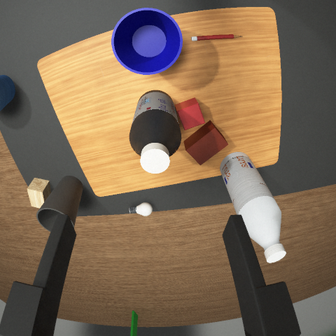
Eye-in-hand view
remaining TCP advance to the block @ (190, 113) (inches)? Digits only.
9

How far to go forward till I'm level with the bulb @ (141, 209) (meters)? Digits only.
0.23

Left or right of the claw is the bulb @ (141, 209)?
left

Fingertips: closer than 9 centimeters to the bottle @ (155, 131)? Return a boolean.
False

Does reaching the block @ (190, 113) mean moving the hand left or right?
right

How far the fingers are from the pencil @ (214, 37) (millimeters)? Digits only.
299

